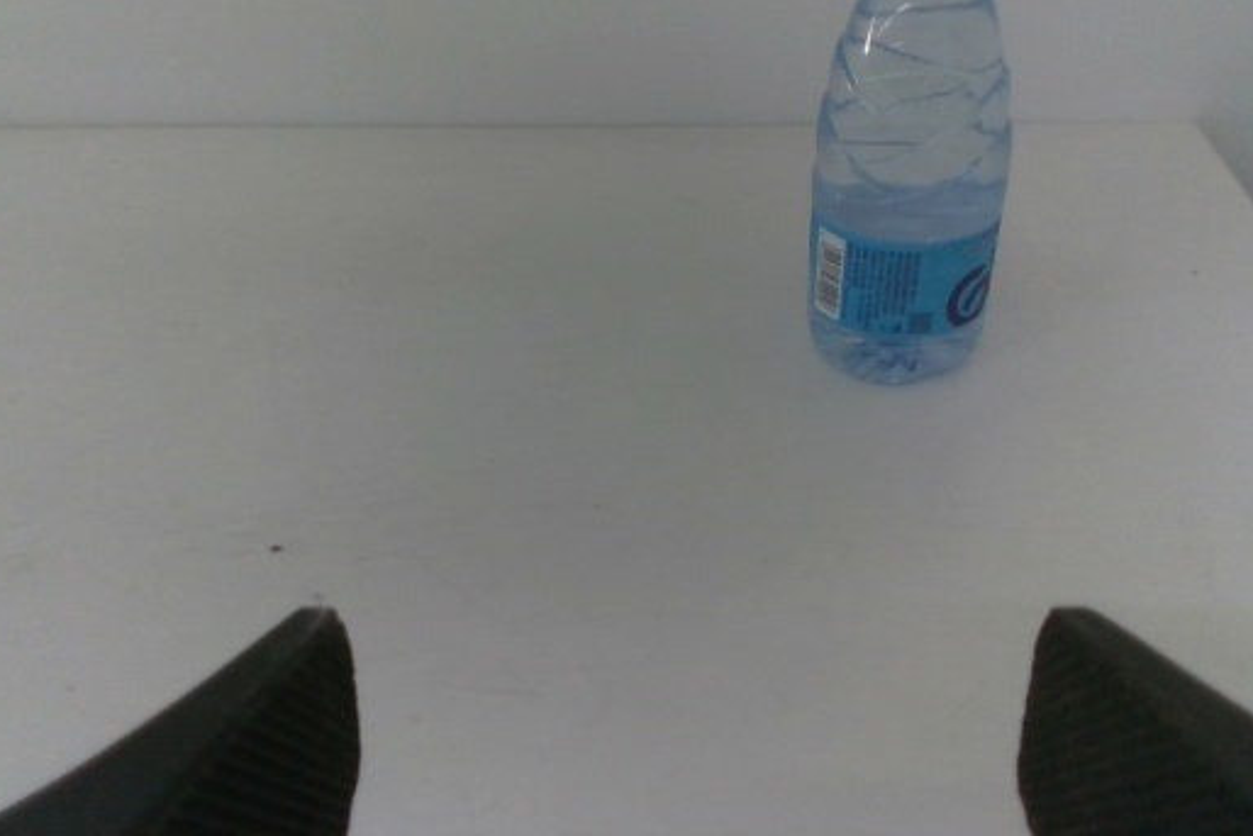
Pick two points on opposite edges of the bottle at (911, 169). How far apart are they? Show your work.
Actual size ≈ 6.2 cm
Edges: (817, 162), (1006, 178)
Size in pixels = √((1006 - 817)² + (178 - 162)²) = 190 px
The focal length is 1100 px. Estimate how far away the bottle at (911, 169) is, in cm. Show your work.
Distance from the camera = focal length × actual size / size in pixels = 1100 × 6.2 / 190 = 35.9 cm
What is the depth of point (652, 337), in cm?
44.2
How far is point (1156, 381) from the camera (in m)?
0.407
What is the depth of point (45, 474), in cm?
38.6
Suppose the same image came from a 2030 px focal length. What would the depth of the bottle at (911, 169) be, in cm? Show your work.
Distance from the camera = focal length × actual size / size in pixels = 2030 × 6.2 / 190 = 66.2 cm
